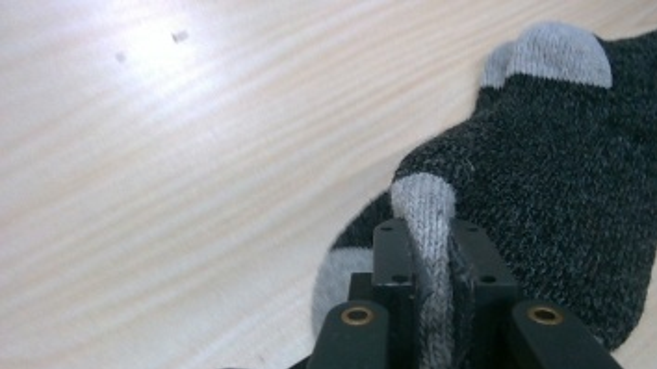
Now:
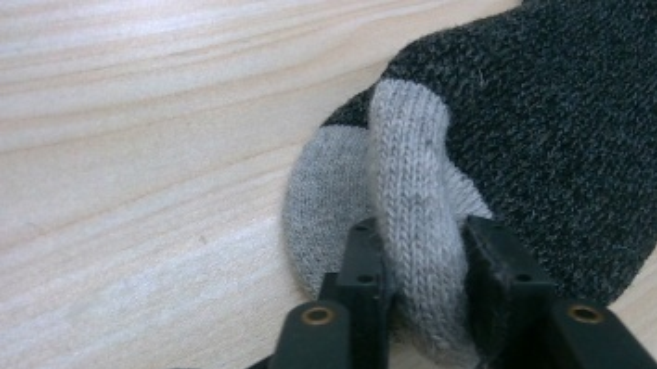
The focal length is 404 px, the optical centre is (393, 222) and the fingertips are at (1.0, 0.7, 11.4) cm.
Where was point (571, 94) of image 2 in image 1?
[530, 177]
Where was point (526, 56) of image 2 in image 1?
[491, 152]
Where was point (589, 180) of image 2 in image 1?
[567, 236]
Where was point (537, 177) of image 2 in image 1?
[523, 242]
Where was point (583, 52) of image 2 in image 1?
[533, 141]
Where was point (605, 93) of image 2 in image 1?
[560, 168]
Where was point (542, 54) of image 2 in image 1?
[502, 149]
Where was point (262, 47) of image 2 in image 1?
[279, 201]
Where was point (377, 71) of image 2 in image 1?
[368, 194]
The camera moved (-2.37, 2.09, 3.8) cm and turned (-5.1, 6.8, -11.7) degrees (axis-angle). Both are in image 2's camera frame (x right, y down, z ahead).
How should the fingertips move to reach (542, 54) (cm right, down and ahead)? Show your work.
In image 1: (502, 149)
Lens distortion: small
Without the rotation = (502, 149) rotated by (5.1, -6.8, 11.7) degrees = (470, 133)
Shift in y = 133 - 54 = 79 px
Pixels from centre = 133 - 222 = -89 px
Depth = (focal length × move down - pixels from centre × move ahead) / shift = (404 × 2.09 - (-89) × 3.8) / 79 = (844.36 - (-338.2)) / 79 = 1182.56 / 79 = 15.0 cm
Right of the camera = (x - centre x) × depth / focal length = (542 - 393) × 15.0 / 404 = 5.5 cm
Down from the camera = (y - centre y) × depth / focal length = (54 - 222) × 15.0 / 404 = -6.2 cm
Offset = (right, down, depth) - fingertips = (5.5, -6.2, 15.0) - (1.0, 0.7, 11.4) = (4.5, -6.9, 3.6) cm
Between the fingers? no
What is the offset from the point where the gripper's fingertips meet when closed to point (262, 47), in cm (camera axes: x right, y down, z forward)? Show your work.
In image 1: (279, 201)
Lens distortion: small
Without the rotation = (279, 201) rotated by (5.1, -6.8, 11.7) degrees = (235, 134)
Shift in y = 134 - 47 = 87 px
Pixels from centre = 134 - 222 = -88 px
Depth = (focal length × move down - pixels from centre × move ahead) / shift = (404 × 2.09 - (-88) × 3.8) / 87 = (844.36 - (-334.4)) / 87 = 1178.76 / 87 = 13.5 cm
Right of the camera = (x - centre x) × depth / focal length = (262 - 393) × 13.5 / 404 = -4.4 cm
Down from the camera = (y - centre y) × depth / focal length = (47 - 222) × 13.5 / 404 = -5.8 cm
Offset = (right, down, depth) - fingertips = (-4.4, -5.8, 13.5) - (1.0, 0.7, 11.4) = (-5.4, -6.5, 2.1) cm
Between the fingers? no
